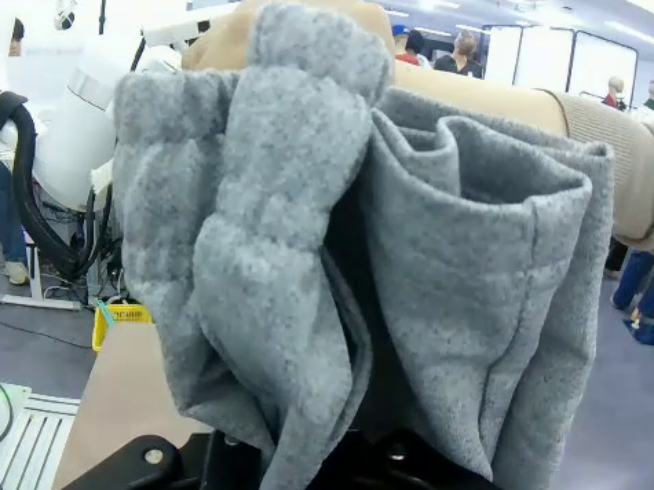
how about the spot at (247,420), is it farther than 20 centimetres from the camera no
